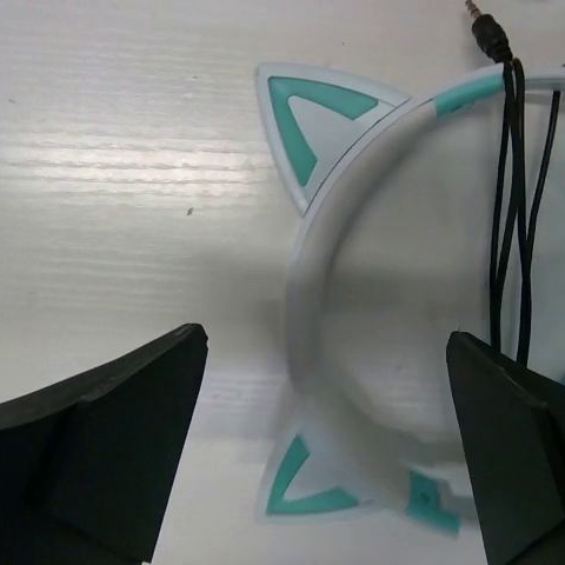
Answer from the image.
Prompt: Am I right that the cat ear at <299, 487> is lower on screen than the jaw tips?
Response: Yes

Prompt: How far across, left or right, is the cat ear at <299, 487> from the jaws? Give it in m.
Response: Left by 0.011 metres

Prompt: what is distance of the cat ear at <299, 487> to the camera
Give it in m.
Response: 0.181 metres

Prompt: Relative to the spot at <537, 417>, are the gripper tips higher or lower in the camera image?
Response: Higher

